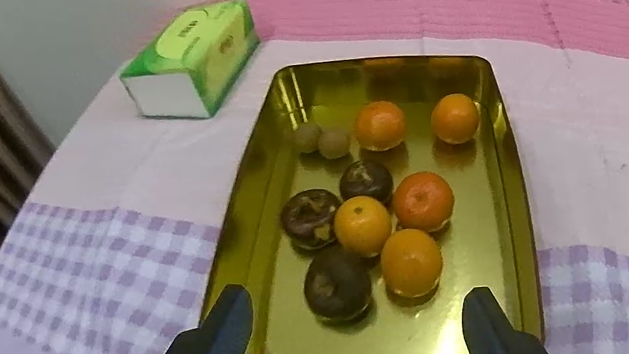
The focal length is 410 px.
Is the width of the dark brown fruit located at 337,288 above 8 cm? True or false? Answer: False.
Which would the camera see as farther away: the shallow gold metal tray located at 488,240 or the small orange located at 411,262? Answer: The shallow gold metal tray.
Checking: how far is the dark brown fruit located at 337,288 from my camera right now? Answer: 22.8 cm.
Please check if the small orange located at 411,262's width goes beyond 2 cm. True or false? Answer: True.
